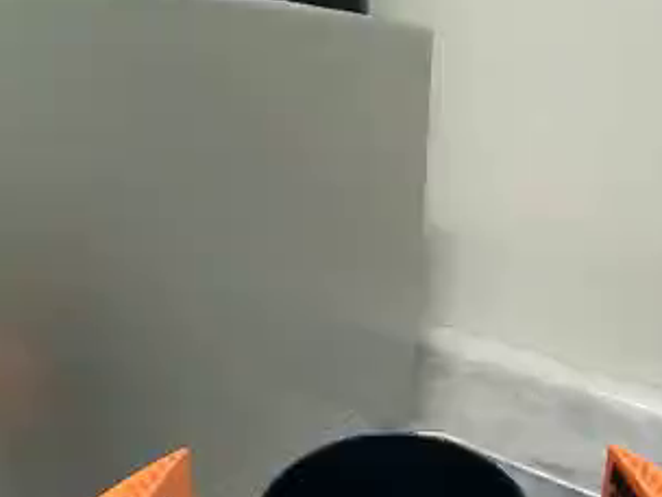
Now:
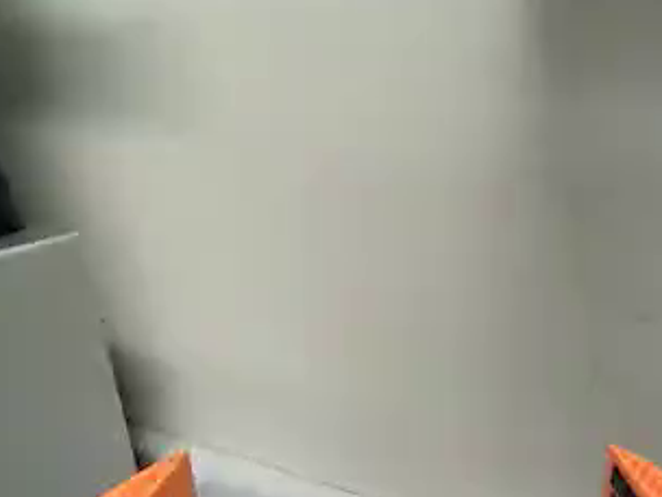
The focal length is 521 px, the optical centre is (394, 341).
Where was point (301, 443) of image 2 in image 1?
[612, 327]
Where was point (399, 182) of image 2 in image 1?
out of view
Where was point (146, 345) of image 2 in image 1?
[427, 209]
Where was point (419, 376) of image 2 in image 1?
out of view
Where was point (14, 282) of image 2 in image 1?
[382, 58]
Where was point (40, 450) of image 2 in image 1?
[361, 276]
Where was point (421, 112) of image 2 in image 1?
out of view
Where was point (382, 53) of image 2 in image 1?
out of view
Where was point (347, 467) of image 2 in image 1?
out of view
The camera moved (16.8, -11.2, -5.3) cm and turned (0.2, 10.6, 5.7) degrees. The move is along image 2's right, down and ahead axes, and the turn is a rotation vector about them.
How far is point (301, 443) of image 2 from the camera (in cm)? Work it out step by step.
In image 1: (612, 327)
Lens distortion: small
Corrected for the turn = (612, 327) rotated by (-0.2, -10.6, -5.7) degrees = (504, 314)
Parallax in x = 504 - 301 = 203 px
Pixels from centre = 504 - 394 = 110 px
Depth = (focal length * move right - pixels from centre * move ahead) / parallax = (521 * 16.8 - 110 * (-5.3)) / 203 = (8752.8 - (-583)) / 203 = 9335.8 / 203 = 46.0 cm
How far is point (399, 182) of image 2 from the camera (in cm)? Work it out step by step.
In image 1: out of view, so can't triangulate
Depth by eye ≈ 33.6 cm
